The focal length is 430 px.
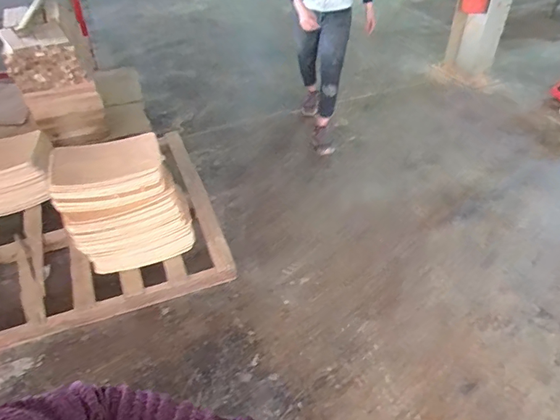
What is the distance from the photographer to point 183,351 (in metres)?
1.561

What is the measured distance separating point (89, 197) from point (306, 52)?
160.4 centimetres

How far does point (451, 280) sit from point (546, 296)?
1.212 feet

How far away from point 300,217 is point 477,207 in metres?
0.913

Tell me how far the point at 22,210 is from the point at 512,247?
2.142 meters

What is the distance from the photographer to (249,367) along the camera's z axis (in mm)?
1517

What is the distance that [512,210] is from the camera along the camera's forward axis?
2172 millimetres

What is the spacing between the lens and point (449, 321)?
1677 millimetres

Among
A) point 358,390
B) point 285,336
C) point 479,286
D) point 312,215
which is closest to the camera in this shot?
point 358,390

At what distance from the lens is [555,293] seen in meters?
1.754

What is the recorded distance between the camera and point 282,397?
1.440 m

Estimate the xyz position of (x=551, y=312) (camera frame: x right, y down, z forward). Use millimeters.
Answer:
(1067, 401, 1689)

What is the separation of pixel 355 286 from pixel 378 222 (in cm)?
41.4

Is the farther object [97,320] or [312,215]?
[312,215]

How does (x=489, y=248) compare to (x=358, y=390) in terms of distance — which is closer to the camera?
(x=358, y=390)

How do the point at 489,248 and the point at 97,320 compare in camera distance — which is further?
the point at 489,248

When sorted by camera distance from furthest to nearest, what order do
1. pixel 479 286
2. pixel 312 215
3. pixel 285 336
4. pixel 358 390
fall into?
pixel 312 215 → pixel 479 286 → pixel 285 336 → pixel 358 390

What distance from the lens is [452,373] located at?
150.5 cm

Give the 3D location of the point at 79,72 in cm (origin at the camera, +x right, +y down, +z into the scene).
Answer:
(-93.7, -64.4, 204.9)

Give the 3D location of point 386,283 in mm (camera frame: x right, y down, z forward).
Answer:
(444, 308, 1805)

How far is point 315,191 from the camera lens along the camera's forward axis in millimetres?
2246

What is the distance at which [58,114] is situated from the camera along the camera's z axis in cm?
209.6

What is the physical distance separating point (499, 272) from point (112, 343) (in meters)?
1.582
